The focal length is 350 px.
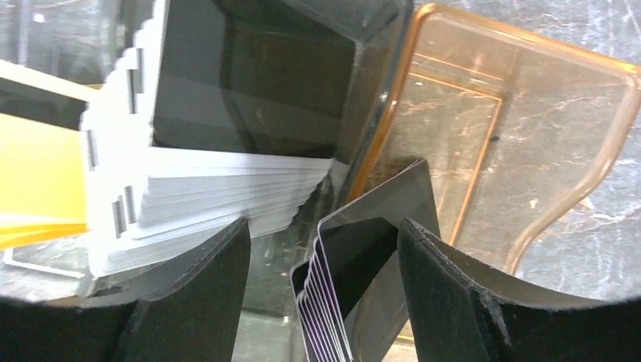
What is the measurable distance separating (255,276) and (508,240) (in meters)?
0.14

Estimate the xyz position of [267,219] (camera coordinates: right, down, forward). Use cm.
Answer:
(-2.5, 1.8, 16.3)

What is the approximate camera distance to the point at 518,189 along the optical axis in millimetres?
184

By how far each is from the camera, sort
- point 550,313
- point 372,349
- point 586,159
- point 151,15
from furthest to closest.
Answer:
point 586,159, point 151,15, point 372,349, point 550,313

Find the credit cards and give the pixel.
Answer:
(220, 197)

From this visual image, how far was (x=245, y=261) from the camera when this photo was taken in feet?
0.46

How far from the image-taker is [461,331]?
78 mm

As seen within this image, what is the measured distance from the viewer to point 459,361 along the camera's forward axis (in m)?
0.08

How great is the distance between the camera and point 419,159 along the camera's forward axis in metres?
0.17

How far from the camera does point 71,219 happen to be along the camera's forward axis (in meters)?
0.14

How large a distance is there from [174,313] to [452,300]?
0.210ft

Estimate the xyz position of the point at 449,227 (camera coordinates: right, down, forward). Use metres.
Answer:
(0.070, 0.025, 0.187)

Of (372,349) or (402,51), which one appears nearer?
(372,349)

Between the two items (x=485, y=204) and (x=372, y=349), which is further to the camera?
(x=485, y=204)

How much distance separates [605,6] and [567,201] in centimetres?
9.8

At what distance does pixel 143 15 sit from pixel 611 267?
0.28m

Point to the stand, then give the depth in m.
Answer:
[552, 136], 0.179 m

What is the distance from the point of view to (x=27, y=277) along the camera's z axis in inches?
7.07

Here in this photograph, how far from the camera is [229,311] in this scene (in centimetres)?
11.7
